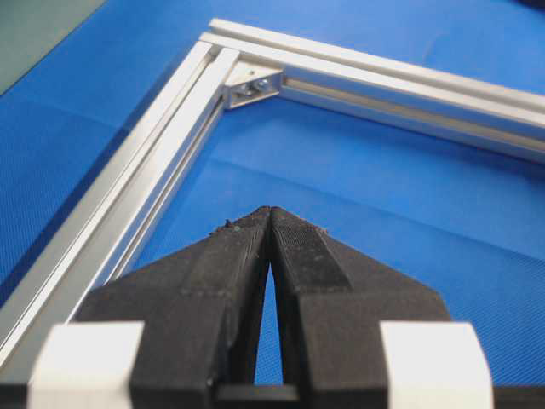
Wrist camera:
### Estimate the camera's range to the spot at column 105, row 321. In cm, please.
Approximately 7.3 centimeters.

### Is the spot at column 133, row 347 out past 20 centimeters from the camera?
nope

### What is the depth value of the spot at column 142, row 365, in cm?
Roughly 6.5 centimeters from the viewpoint.

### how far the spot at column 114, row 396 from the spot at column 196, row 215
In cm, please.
My estimate is 22.2 centimeters.

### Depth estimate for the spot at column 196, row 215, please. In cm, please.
Around 28.3 centimeters.

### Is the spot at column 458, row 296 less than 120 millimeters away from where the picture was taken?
nope

